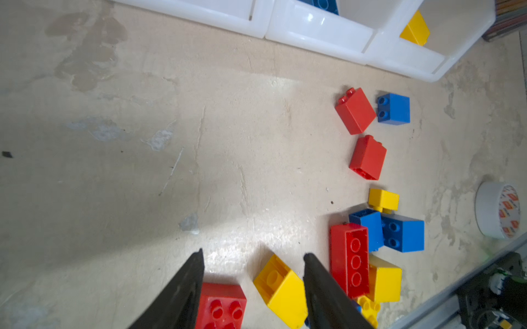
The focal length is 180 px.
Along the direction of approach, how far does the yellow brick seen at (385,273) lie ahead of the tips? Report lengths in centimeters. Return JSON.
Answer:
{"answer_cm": 5.8}
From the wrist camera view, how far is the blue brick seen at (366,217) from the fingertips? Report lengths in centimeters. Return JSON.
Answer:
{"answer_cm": 17.0}
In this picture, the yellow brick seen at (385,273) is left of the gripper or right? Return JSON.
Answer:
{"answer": "right"}
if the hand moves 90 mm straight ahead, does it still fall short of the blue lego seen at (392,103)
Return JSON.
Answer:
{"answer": true}
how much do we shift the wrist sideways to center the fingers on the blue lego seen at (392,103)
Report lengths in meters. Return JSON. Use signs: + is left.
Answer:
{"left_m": -0.175}
